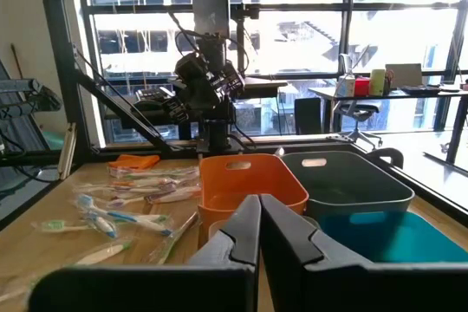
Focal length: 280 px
The sideways and vertical offset from the gripper's axis to the teal bin @ (391,237) is 19 cm to the right and 17 cm down.
Measured along the approach axis, the fingertips are short of the teal bin @ (391,237) by 20 cm.
